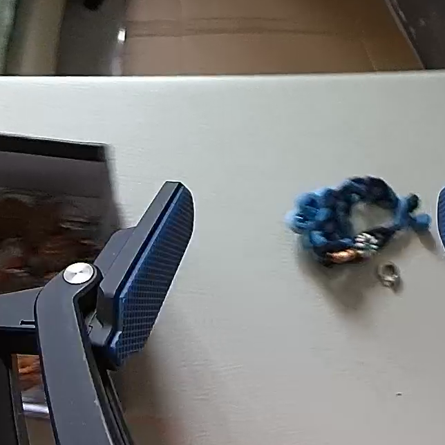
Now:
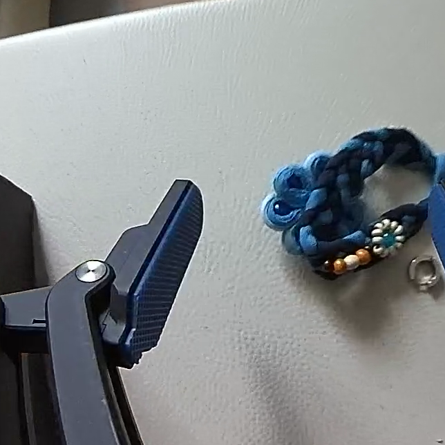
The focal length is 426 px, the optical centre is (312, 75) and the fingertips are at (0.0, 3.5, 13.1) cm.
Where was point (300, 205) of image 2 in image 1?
[313, 217]
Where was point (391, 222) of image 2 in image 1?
[369, 236]
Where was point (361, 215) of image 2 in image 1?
[349, 230]
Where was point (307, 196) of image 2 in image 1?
[318, 212]
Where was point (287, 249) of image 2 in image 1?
[301, 244]
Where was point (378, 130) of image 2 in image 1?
[364, 177]
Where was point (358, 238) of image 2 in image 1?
[348, 242]
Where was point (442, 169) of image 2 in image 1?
[403, 207]
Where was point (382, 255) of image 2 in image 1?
[363, 256]
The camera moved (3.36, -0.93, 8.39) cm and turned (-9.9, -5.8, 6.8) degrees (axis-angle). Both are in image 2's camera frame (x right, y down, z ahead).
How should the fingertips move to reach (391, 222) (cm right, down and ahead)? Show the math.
Same point in image 1: (369, 236)
Lens distortion: large, but it has little effect on this depth
With the camera's turn undone = (369, 236) rotated by (9.9, 5.8, -6.8) degrees = (424, 149)
Shift in y = 149 - 222 = -73 px
Pixels from centre = 149 - 75 = 74 px
Depth = (focal length · move down - pixels from centre · move ahead) / shift = (426 · (-0.93) - 74 · 8.39) / (-73) = (-396.18 - 620.86) / (-73) = -1017.04 / (-73) = 13.9 cm
Right of the camera ≈ 2.7 cm
Down from the camera ≈ 5.1 cm
From the fingertips = (right, down, depth) - fingertips = (2.7, 5.1, 13.9) - (0.0, 3.5, 13.1) = (2.7, 1.6, 0.8) cm
Between the fingers? no
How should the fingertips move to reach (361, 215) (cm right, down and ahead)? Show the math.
Same point in image 1: (349, 230)
Lens distortion: small
With the camera's turn undone = (349, 230) rotated by (9.9, 5.8, -6.8) degrees = (404, 145)
Shift in y = 145 - 215 = -70 px
Pixels from centre = 145 - 75 = 70 px
Depth = (focal length · move down - pixels from centre · move ahead) / shift = (426 · (-0.93) - 70 · 8.39) / (-70) = (-396.18 - 587.3) / (-70) = -983.48 / (-70) = 14.0 cm
Right of the camera ≈ 1.7 cm
Down from the camera ≈ 4.8 cm
From the fingertips = (right, down, depth) - fingertips = (1.7, 4.8, 14.0) - (0.0, 3.5, 13.1) = (1.7, 1.3, 0.9) cm
Between the fingers? maybe
